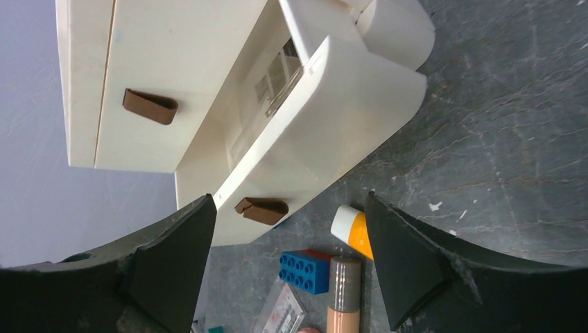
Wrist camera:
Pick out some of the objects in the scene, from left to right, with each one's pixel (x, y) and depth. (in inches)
- clear plastic case: [260, 102]; 12.2 in
- white drawer unit: [277, 100]; 11.0 in
- clear plastic case: [281, 312]; 15.9 in
- blue toy block: [306, 271]; 12.0 in
- brown cylinder with gray cap: [344, 307]; 11.0 in
- orange bottle: [349, 225]; 11.4 in

